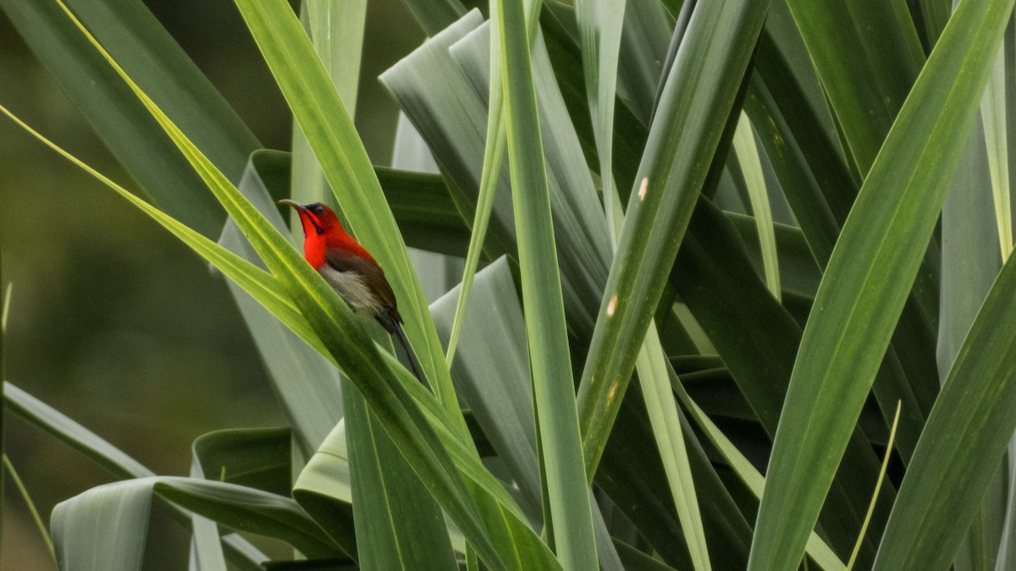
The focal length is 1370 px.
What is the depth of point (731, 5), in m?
0.516
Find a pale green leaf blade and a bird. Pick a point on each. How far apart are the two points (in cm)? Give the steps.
Pale green leaf blade: at (671, 443), depth: about 55.3 cm
Bird: at (350, 272), depth: about 68.9 cm
Offset across the image: about 16.1 cm
Depth offset = 68.9 - 55.3 = 13.6 cm
Distance = sqrt(offset across the image^2 + depth offset^2) = sqrt(16.1^2 + 13.6^2) = 21.1 cm
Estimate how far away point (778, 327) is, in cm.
63.3
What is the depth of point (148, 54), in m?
0.780
